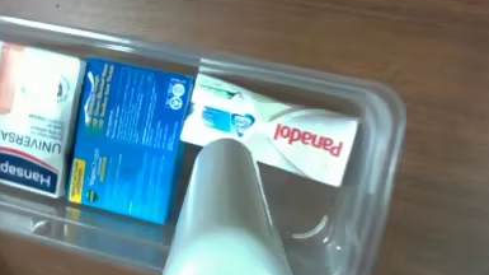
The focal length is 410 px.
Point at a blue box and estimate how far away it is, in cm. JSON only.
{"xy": [135, 99], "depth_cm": 29.8}
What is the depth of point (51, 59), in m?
0.297
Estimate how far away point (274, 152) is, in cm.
28.8
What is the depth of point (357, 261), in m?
0.234
